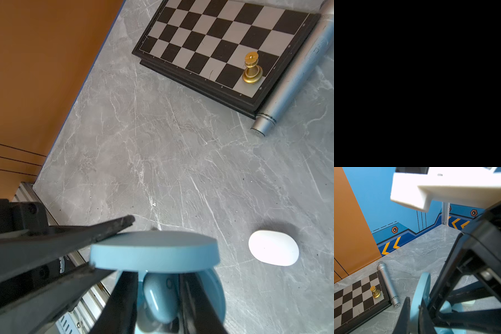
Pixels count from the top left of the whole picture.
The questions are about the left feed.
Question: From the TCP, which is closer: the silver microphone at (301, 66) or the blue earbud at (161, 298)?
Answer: The blue earbud

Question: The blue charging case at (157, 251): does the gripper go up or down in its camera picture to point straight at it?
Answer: Up

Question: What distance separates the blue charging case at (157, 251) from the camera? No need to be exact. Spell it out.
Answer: Seventy millimetres

